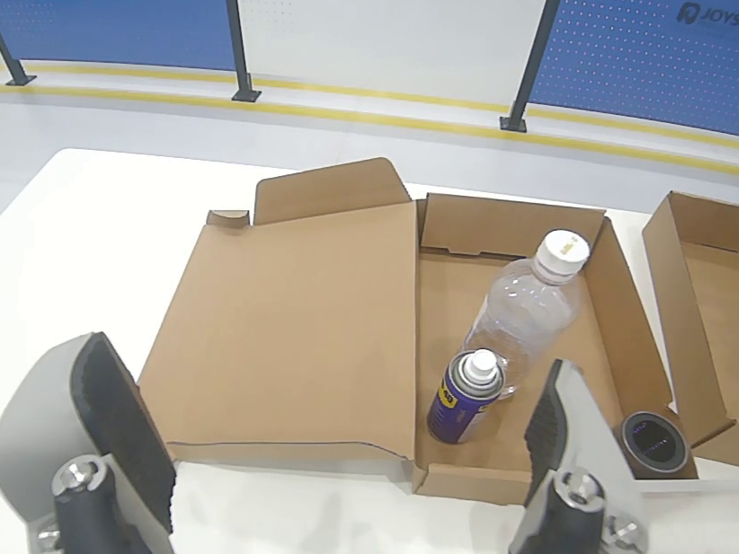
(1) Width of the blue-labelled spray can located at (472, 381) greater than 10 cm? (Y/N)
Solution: N
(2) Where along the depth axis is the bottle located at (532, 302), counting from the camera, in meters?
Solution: 0.314 m
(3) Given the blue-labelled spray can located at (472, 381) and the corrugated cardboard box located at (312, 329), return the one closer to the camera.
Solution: the blue-labelled spray can
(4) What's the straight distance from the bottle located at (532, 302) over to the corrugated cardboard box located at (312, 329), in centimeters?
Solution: 19.9 cm
